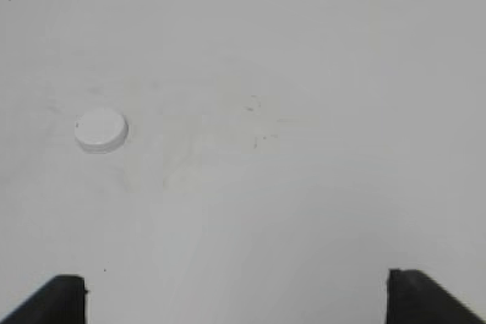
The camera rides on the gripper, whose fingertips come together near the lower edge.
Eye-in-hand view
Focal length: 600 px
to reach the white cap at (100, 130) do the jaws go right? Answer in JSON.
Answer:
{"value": false}
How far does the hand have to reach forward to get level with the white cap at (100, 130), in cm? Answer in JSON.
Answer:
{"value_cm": 33.6}
